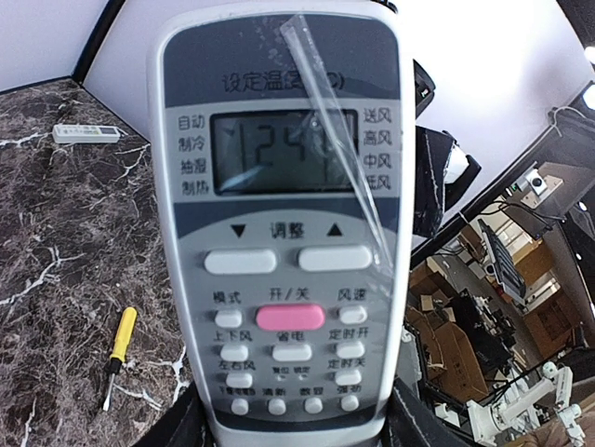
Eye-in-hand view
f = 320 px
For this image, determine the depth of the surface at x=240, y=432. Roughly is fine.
0.08m.

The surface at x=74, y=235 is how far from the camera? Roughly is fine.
0.40m.

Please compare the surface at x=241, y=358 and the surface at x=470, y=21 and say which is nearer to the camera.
The surface at x=241, y=358.

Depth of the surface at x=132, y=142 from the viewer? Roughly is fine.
0.63m.

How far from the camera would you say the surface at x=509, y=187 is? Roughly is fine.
0.68m.

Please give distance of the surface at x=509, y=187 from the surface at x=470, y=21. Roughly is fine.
0.42m.

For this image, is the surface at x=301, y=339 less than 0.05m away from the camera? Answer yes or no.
No.

